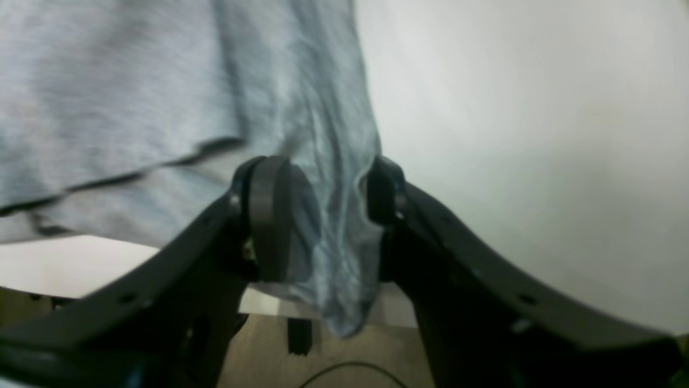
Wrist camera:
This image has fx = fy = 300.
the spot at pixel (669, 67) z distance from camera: 11cm.
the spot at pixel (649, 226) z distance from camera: 11cm.
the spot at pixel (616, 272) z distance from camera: 12cm.
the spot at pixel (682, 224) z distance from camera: 11cm.
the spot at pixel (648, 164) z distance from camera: 11cm.
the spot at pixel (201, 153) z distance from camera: 13cm.
